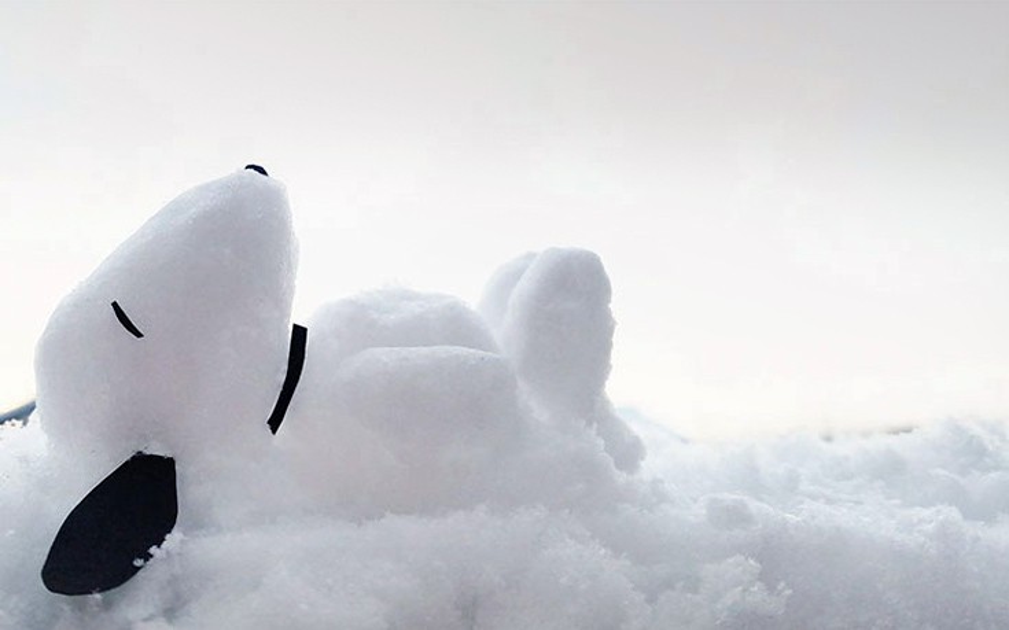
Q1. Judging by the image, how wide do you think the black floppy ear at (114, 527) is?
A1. About 31 millimetres.

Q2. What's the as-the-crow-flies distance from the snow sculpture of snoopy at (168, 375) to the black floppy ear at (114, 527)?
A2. About 61 millimetres.

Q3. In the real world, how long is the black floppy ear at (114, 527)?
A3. About 61 millimetres.

